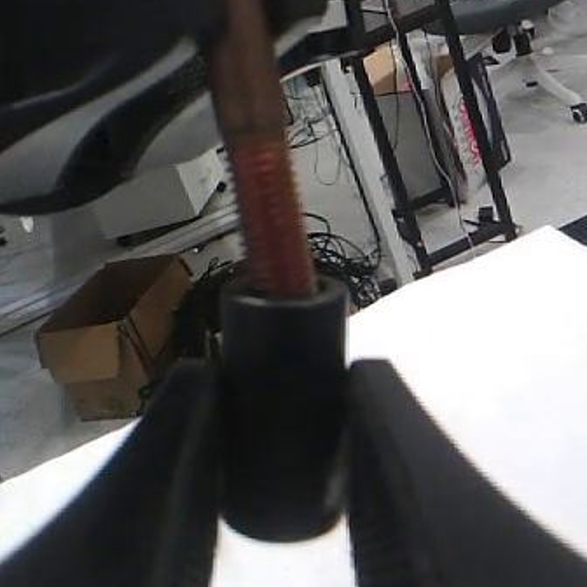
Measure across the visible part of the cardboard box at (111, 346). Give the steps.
Real size ≈ 41.0 cm
Edges: (67, 388), (189, 274)
Apparent size = √((189 - 67)² + (388 - 274)²) = 167 px
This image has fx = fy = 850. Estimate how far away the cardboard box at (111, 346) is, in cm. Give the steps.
Depth = focal length · real size / apparent size = 850 · 41.0 / 167 = 208.7 cm
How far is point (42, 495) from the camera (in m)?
0.636
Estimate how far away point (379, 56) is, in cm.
246.5
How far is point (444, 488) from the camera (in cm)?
8.4
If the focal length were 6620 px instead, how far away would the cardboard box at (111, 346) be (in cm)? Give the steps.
Depth = focal length · real size / apparent size = 6620 · 41.0 / 167 = 1625.3 cm
